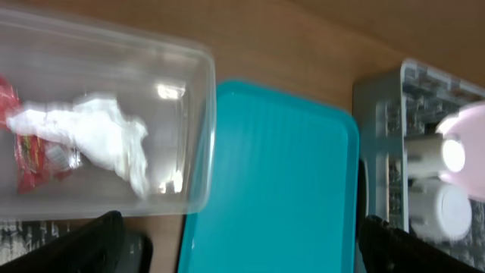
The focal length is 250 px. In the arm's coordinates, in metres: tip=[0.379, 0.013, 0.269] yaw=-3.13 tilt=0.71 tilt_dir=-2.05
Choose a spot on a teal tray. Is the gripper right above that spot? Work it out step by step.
Teal tray: at (273, 226)
Going straight down, the gripper lands at: (168, 188)
Error right in the image ≈ 0.169 m
Error up in the image ≈ -0.062 m
Image right, in the arm's axes = (cos(yaw), sin(yaw)) = (cos(-3.13), sin(-3.13)) = (-1.000, -0.012)
Image up, in the arm's axes = (-sin(yaw), cos(yaw)) = (0.012, -1.000)
Move = error right × image right + error up × image up = 0.169 × (-1.000, -0.012) + (-0.062) × (0.012, -1.000) = (-0.170, 0.060) m
Target = tip + move = (0.379, 0.013) + (-0.170, 0.060) = (0.209, 0.073) m
Length of the move = √((-0.170)² + 0.060²) = 0.180 m
Lined up (within 0.02 m)? 0.180 ≥ 0.02, so no
